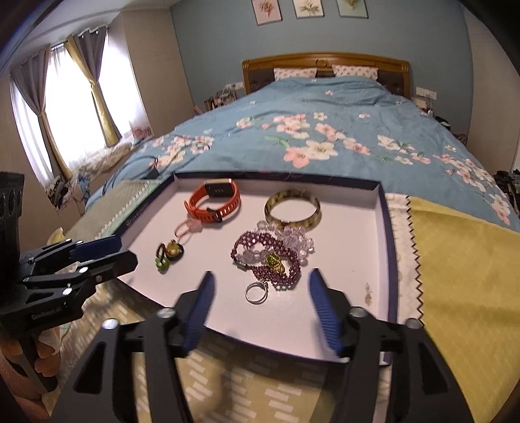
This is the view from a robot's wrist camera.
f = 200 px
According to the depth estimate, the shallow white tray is 7 inches from the camera.
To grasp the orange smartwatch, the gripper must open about 3 inches.
